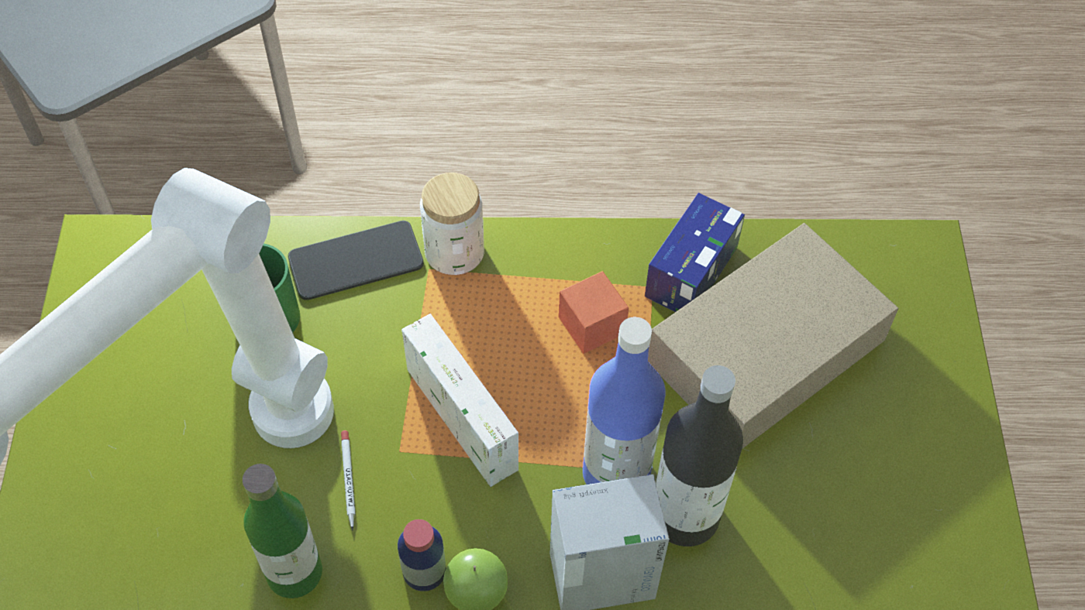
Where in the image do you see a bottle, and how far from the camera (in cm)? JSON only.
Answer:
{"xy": [624, 410], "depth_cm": 133.4}

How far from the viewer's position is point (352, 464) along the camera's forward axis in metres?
1.521

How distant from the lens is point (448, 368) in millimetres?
1482

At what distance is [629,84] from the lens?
2.834 meters

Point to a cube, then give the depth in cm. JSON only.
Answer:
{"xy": [592, 311], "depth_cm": 156.4}

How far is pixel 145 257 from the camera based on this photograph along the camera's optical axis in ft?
3.833

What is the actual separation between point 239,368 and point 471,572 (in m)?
0.328

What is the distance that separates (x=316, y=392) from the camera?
148.7 cm

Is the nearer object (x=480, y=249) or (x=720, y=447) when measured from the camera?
(x=720, y=447)

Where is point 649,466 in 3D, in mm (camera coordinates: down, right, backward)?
(174, 115, -1463)

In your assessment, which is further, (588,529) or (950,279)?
(950,279)

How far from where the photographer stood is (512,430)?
144.3 cm

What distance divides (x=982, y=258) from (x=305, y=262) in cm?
147.7

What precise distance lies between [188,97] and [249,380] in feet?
4.936

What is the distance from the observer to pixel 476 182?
2691 millimetres

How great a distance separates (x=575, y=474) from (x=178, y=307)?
1.706ft

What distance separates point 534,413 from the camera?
155.8cm

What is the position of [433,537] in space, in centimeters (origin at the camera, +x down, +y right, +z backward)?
(23.6, -11.0, -137.7)

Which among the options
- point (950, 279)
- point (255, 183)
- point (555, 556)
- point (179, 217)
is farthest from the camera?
point (255, 183)
